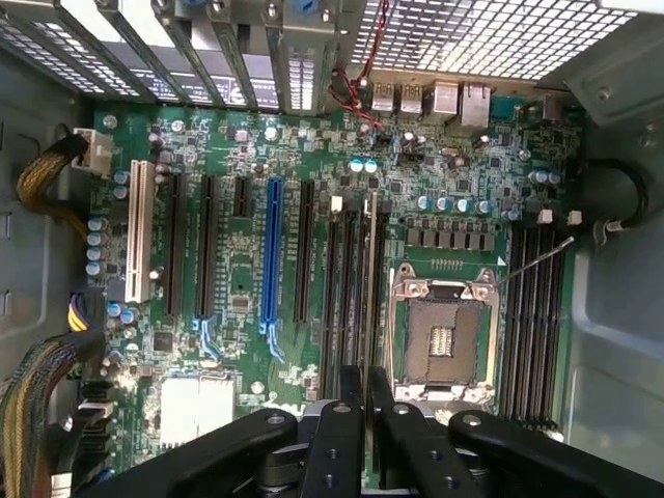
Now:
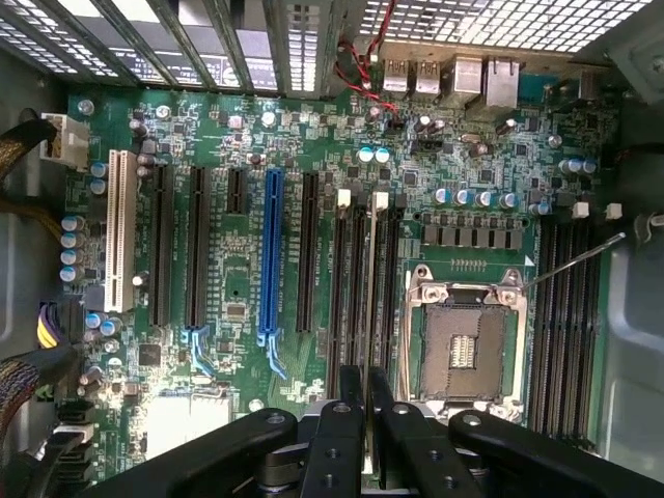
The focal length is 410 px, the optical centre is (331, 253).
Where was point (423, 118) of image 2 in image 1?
[407, 134]
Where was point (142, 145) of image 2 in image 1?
[159, 156]
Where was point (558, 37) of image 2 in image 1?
[525, 66]
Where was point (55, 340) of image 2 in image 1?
[85, 325]
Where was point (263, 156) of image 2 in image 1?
[265, 166]
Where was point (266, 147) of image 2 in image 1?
[268, 158]
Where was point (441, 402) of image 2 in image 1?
[422, 385]
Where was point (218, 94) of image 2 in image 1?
[226, 111]
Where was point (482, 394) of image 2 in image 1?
[459, 379]
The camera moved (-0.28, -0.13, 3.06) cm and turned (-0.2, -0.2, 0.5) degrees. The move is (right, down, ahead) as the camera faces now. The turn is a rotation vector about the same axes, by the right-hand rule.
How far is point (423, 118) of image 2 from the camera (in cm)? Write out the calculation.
Same point in image 1: (407, 134)
Lens distortion: small
Without the rotation = (407, 134) rotated by (0.2, 0.2, -0.5) degrees = (408, 132)
Shift in x = 408 − 423 = -15 px
Pixels from centre = 408 − 331 = 77 px
Depth = (focal length × move right − pixels from centre × move ahead) / shift = (410 × (-0.28) − 77 × 3.06) / (-15) = (-114.8 − 235.62) / (-15) = -350.42 / (-15) = 23.4 cm
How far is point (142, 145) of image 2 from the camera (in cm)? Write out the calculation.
Same point in image 1: (159, 156)
Lens distortion: small
Without the rotation = (159, 156) rotated by (0.2, 0.2, -0.5) degrees = (160, 156)
Shift in x = 160 − 142 = 18 px
Pixels from centre = 160 − 331 = -171 px
Depth = (focal length × move right − pixels from centre × move ahead) / shift = (410 × (-0.28) − (-171) × 3.06) / 18 = (-114.8 − (-523.26)) / 18 = 408.46 / 18 = 22.7 cm
